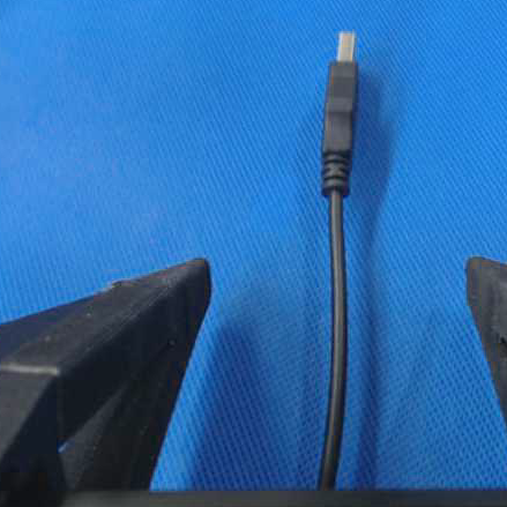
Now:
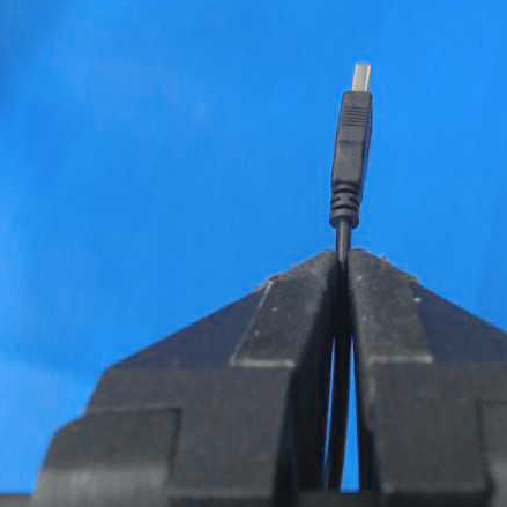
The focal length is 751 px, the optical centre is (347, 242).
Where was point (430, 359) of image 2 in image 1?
on the gripper
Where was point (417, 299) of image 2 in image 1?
on the gripper
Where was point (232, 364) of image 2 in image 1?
on the gripper
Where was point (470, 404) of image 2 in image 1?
on the gripper
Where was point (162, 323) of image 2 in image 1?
out of view
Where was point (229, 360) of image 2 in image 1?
on the gripper
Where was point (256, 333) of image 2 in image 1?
on the gripper
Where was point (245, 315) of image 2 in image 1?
on the gripper
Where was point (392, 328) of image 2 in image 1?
on the gripper
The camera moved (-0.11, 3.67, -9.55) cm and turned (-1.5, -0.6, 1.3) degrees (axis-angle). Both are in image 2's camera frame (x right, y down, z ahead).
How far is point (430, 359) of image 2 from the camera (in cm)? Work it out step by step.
Same point in image 1: it moves with the camera, so can't triangulate
Depth by eye ≈ 8.5 cm
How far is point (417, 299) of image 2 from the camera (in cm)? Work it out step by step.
Same point in image 1: it moves with the camera, so can't triangulate
Depth by eye ≈ 11.3 cm
